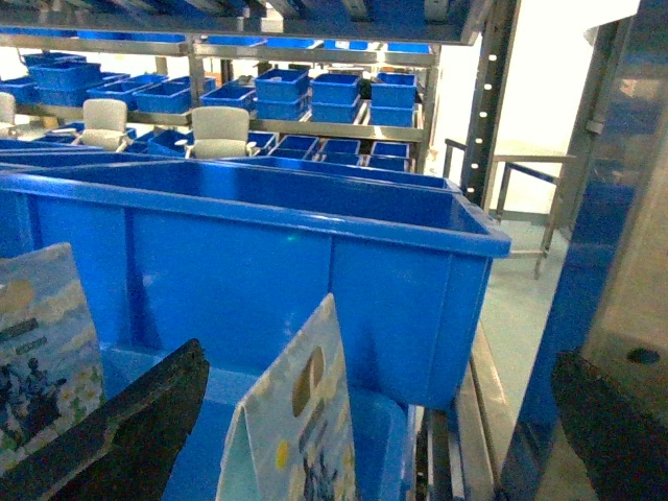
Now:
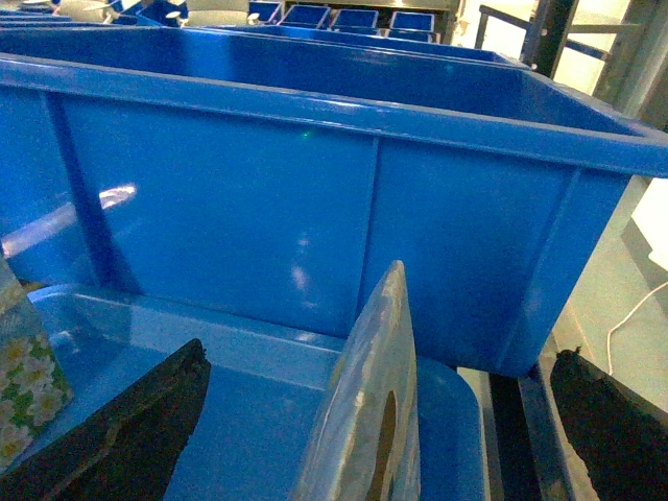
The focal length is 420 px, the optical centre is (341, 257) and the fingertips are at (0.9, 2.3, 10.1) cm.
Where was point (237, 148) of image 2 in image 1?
[241, 243]
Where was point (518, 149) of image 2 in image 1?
[417, 242]
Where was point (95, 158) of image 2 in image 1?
[144, 250]
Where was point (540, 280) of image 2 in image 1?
[444, 329]
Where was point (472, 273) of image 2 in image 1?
[400, 327]
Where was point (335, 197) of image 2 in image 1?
[306, 275]
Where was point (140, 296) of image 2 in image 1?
[162, 351]
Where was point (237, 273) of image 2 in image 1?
[238, 333]
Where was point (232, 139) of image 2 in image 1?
[238, 237]
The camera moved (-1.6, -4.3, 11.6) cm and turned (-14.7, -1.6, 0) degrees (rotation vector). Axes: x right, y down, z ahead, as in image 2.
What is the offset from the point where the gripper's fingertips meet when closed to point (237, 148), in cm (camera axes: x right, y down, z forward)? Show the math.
In image 1: (241, 243)
Lens distortion: small
Corrected for the turn = (241, 243) rotated by (14.7, 1.6, 0) degrees = (249, 132)
Shift in y = 132 - 148 = -16 px
Pixels from centre = 132 - 257 = -125 px
Depth = (focal length * move down - pixels from centre * move ahead) / shift = (420 * (-4.3) - (-125) * 11.6) / (-16) = (-1806 - (-1450)) / (-16) = -356 / (-16) = 22.2 cm
Right of the camera = (x - centre x) * depth / focal length = (237 - 341) * 22.2 / 420 = -5.5 cm
Down from the camera = (y - centre y) * depth / focal length = (148 - 257) * 22.2 / 420 = -5.8 cm
Offset = (right, down, depth) - fingertips = (-5.5, -5.8, 22.2) - (0.9, 2.3, 10.1) = (-6.4, -8.1, 12.1) cm
Between the fingers? no
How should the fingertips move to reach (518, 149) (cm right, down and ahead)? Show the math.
In image 1: (417, 242)
Lens distortion: small
Corrected for the turn = (417, 242) rotated by (14.7, 1.6, 0) degrees = (433, 130)
Shift in x = 433 - 518 = -85 px
Pixels from centre = 433 - 341 = 92 px
Depth = (focal length * move right - pixels from centre * move ahead) / shift = (420 * (-1.6) - 92 * 11.6) / (-85) = (-672 - 1067.2) / (-85) = -1739.2 / (-85) = 20.5 cm
Right of the camera = (x - centre x) * depth / focal length = (518 - 341) * 20.5 / 420 = 8.6 cm
Down from the camera = (y - centre y) * depth / focal length = (149 - 257) * 20.5 / 420 = -5.3 cm
Offset = (right, down, depth) - fingertips = (8.6, -5.3, 20.5) - (0.9, 2.3, 10.1) = (7.7, -7.6, 10.4) cm
Between the fingers? no
